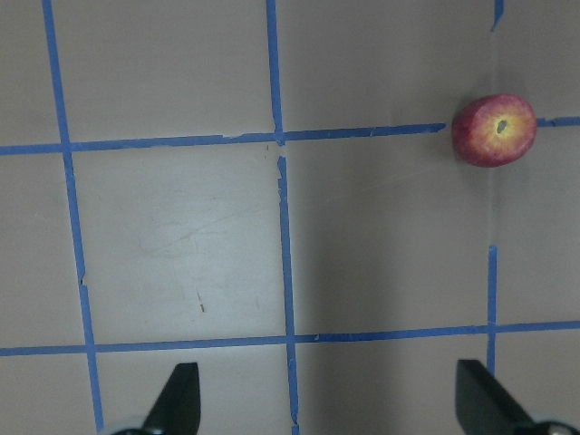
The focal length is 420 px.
Figure out the three-component gripper-frame offset to the lighter red apple @ [494, 129]. -> 0.181 meters right, then 0.116 meters up, then 0.262 meters forward.
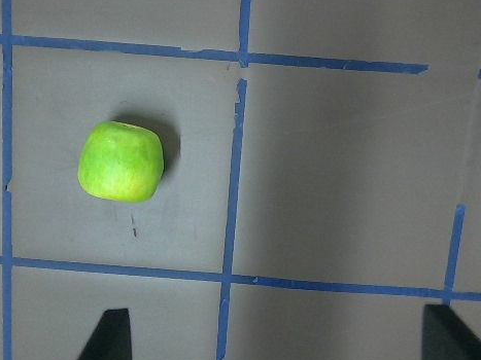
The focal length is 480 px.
Figure out the three-component gripper-frame offset to the green apple @ [121, 168]. -> 0.119 meters left, then 0.006 meters up, then 0.272 meters forward.
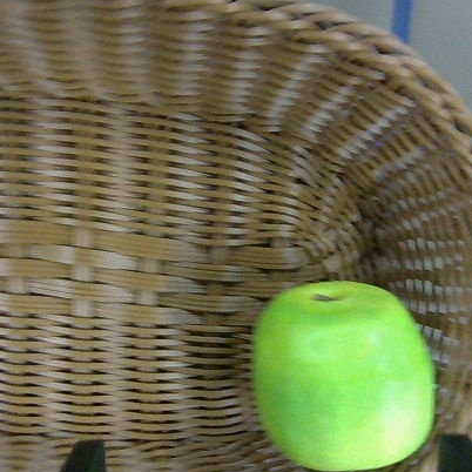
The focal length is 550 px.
Figure out the three-component gripper-frame offset to the green apple @ [344, 369]. -> 0.035 meters right, then 0.004 meters up, then 0.060 meters forward.
